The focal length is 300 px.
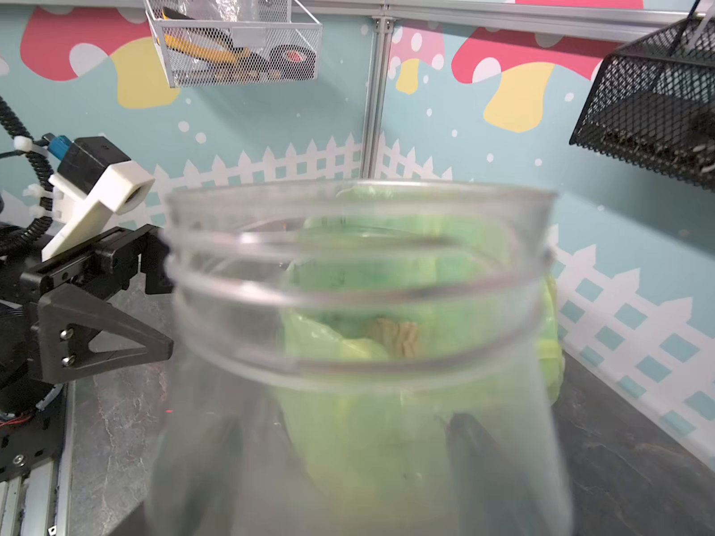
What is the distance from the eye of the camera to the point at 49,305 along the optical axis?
0.18 m

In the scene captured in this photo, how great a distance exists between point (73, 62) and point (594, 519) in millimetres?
938

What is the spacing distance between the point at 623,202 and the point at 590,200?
0.04 m

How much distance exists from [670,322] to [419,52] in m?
0.64

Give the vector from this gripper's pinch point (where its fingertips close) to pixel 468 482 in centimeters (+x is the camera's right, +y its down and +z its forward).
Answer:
(9.0, 10.4, 14.3)

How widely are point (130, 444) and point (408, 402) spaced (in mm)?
368

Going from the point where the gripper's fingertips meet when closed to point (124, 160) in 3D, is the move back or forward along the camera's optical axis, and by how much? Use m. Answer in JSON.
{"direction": "forward", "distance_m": 0.116}

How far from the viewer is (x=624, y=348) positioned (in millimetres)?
517

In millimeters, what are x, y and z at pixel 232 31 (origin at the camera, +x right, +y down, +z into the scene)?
(-184, -324, 418)

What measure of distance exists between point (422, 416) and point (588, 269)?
44.3 cm

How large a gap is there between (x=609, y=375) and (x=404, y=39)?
74.5cm

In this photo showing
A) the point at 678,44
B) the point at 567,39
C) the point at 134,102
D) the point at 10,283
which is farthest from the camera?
the point at 134,102

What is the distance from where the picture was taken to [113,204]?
203 millimetres

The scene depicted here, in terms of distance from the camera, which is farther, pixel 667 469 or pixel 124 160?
pixel 667 469

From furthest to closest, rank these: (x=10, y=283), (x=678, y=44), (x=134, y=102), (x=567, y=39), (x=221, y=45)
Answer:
(x=134, y=102), (x=567, y=39), (x=221, y=45), (x=678, y=44), (x=10, y=283)

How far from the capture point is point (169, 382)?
42.9 cm

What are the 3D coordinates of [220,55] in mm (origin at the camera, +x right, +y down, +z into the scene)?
(-211, -303, 435)

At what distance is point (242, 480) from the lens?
6.5 cm

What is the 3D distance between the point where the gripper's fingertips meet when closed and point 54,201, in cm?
26.7

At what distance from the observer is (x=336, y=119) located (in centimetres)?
77.3

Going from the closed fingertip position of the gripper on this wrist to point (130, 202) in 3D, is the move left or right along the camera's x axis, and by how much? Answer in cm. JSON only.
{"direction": "left", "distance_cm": 17.1}

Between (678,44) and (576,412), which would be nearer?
(678,44)

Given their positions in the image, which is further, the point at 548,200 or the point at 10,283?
the point at 548,200

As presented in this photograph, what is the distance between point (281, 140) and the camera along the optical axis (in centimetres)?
71.7

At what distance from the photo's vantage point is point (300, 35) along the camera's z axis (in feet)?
1.62

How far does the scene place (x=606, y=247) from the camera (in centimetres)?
49.9

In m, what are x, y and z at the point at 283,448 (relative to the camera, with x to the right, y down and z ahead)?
(-0.052, 0.116, 0.206)
